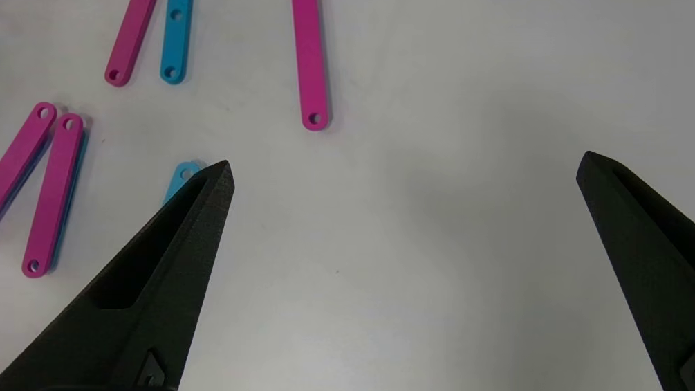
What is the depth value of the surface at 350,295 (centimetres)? about 32.9cm
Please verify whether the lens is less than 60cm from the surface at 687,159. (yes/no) yes
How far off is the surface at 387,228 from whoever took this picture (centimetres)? about 33.4cm
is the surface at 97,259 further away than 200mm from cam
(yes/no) yes
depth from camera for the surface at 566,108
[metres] about 0.333m
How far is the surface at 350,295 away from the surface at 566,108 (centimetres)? about 21.6cm
